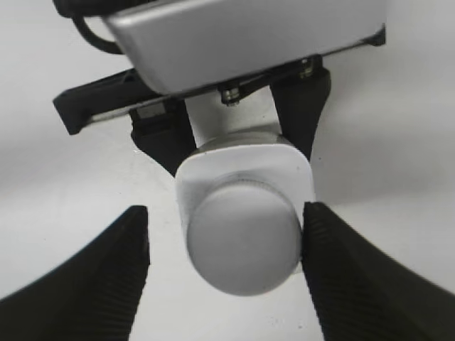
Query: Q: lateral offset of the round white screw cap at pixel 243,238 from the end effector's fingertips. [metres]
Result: Right: 0.006m.
